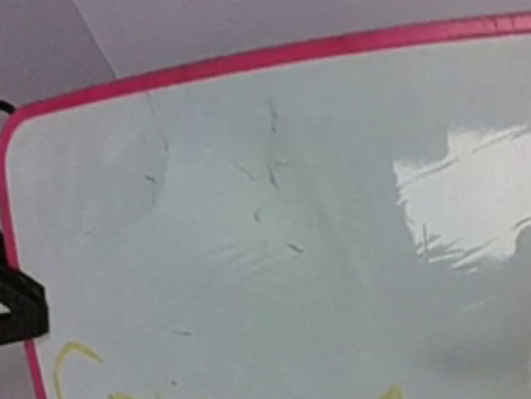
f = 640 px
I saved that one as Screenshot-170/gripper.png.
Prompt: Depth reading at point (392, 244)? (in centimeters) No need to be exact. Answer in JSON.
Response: {"answer_cm": 17}

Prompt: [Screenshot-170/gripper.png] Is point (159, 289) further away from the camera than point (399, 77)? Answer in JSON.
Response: {"answer": true}

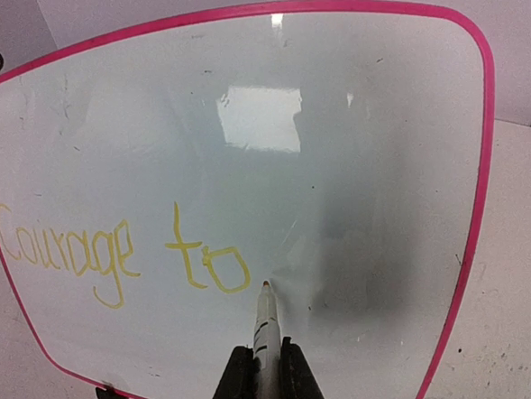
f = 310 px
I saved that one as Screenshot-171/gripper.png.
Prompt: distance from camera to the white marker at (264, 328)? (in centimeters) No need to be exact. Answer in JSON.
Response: {"answer_cm": 11}

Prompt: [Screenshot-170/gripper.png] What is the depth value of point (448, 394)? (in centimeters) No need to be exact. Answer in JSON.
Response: {"answer_cm": 17}

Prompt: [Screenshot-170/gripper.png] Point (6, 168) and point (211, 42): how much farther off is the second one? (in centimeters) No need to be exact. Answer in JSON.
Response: {"answer_cm": 56}

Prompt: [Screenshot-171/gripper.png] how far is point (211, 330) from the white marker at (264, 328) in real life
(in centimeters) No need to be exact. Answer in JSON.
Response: {"answer_cm": 9}

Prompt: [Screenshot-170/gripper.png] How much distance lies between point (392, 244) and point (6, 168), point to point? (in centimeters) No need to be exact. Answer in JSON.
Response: {"answer_cm": 16}

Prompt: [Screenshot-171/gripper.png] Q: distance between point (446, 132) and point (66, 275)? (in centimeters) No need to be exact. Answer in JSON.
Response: {"answer_cm": 26}

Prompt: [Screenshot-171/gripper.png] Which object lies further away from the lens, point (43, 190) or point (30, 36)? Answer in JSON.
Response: {"answer": "point (30, 36)"}

